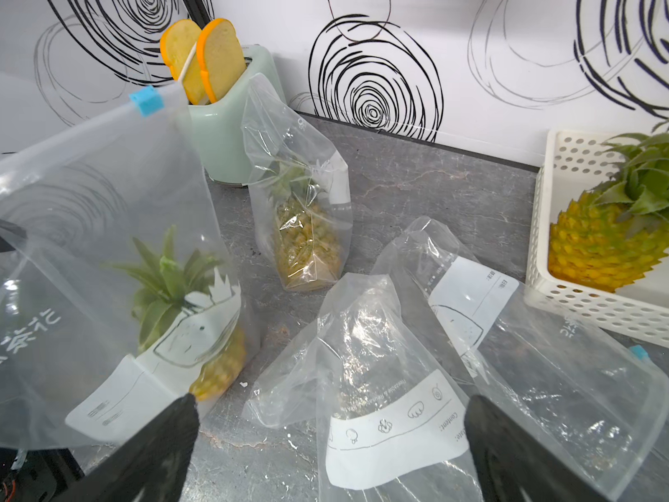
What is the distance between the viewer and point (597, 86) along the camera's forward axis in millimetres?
398

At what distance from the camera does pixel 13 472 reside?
35.6 cm

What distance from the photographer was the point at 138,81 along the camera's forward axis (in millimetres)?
615

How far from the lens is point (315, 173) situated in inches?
15.51

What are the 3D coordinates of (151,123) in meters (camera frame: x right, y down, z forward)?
(-0.114, -0.074, 0.174)

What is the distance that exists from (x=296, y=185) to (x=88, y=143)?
25.1 centimetres

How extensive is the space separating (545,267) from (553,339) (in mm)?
99

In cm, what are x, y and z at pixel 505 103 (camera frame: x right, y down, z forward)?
(28.9, -23.2, 47.5)

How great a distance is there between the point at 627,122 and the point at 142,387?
67.8 centimetres

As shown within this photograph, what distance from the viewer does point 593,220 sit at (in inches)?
11.69

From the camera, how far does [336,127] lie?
25.38 inches

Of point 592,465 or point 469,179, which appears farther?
point 469,179

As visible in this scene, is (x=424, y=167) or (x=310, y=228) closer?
(x=310, y=228)

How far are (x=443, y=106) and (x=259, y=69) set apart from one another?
0.352 meters

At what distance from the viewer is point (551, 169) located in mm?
381

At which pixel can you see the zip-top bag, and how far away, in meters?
(81, 243), 0.177 meters

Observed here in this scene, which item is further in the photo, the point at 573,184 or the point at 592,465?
the point at 573,184

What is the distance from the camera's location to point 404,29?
47.5cm
